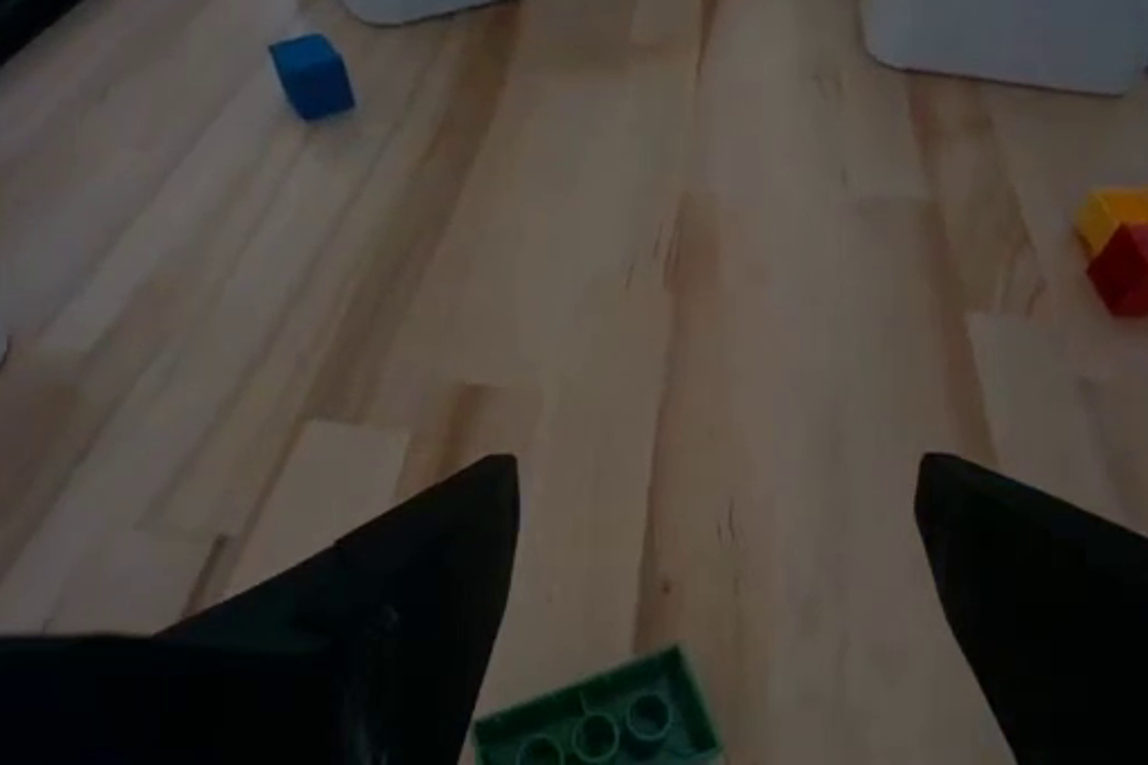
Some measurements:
Input: If the blue cube at pixel <314, 75> drifted to the left in the image and the green brick at pixel <602, 712> didn't move, would the two get closer horizontally?
Output: no
Input: Suppose the frame gets spun around a half turn. Would the green brick at pixel <602, 712> then be to the right or left of the blue cube at pixel <314, 75>?
Output: left
Input: If a printer prints this photo starting from its top edge, which of the blue cube at pixel <314, 75> or the green brick at pixel <602, 712> gets printed first?
Output: the blue cube
